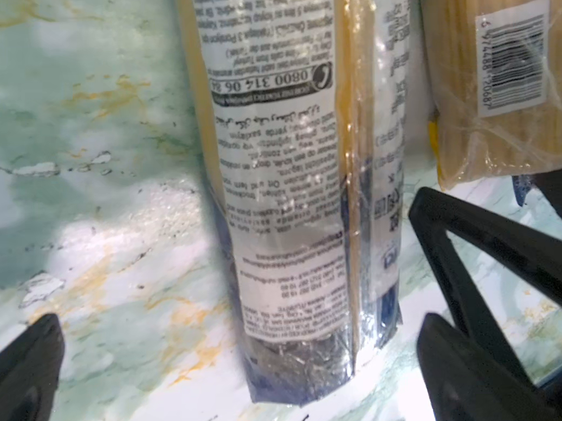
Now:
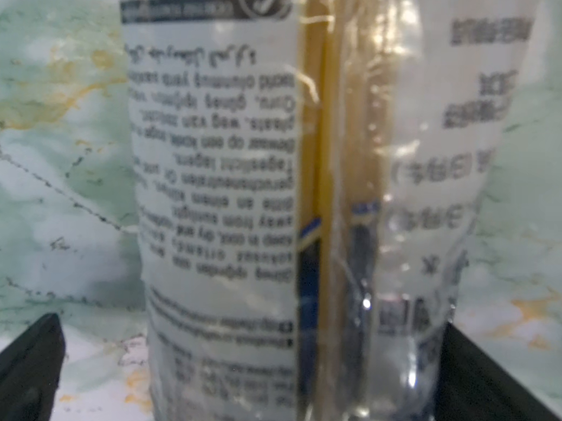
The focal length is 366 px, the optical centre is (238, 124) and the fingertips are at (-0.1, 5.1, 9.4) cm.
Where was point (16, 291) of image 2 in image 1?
out of view
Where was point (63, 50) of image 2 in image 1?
out of view
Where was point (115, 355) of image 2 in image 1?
[14, 300]
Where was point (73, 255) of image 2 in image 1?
out of view
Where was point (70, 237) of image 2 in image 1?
out of view
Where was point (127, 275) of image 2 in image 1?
[23, 217]
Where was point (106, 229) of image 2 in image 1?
out of view
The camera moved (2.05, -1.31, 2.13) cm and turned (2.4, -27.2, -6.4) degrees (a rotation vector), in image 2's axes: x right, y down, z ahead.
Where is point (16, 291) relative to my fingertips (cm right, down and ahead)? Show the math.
In image 1: out of view, so can't triangulate
Depth by eye ~ 10.3 cm
Right of the camera ~ -6.3 cm
Down from the camera ~ 4.4 cm
From the fingertips = (right, down, depth) - fingertips = (-6.3, 4.4, 10.3) - (-0.1, 5.1, 9.4) = (-6.2, -0.7, 0.9) cm
Between the fingers? no
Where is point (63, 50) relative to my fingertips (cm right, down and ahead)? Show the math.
In image 1: out of view, so can't triangulate
Depth by eye ~ 8.8 cm
Right of the camera = (x - centre x) * depth / focal length = (63 - 238) * 8.8 / 366 = -4.2 cm
Down from the camera = (y - centre y) * depth / focal length = (50 - 124) * 8.8 / 366 = -1.8 cm
From the fingertips = (right, down, depth) - fingertips = (-4.2, -1.8, 8.8) - (-0.1, 5.1, 9.4) = (-4.1, -6.9, -0.6) cm
Between the fingers? no
